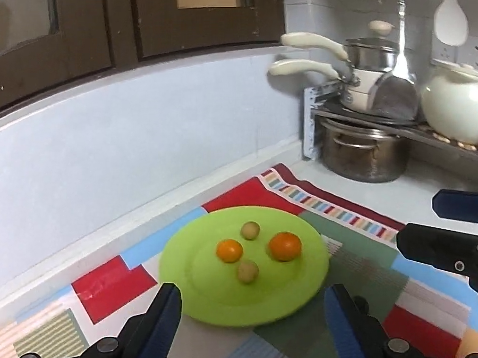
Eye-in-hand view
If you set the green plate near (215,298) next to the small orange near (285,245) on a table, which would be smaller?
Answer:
The small orange.
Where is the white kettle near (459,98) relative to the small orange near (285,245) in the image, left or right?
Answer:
Right.
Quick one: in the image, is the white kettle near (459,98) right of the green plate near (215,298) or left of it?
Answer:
Right.
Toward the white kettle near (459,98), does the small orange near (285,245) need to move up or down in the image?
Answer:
Up.
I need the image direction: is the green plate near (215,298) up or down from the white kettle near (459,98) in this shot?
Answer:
Down.
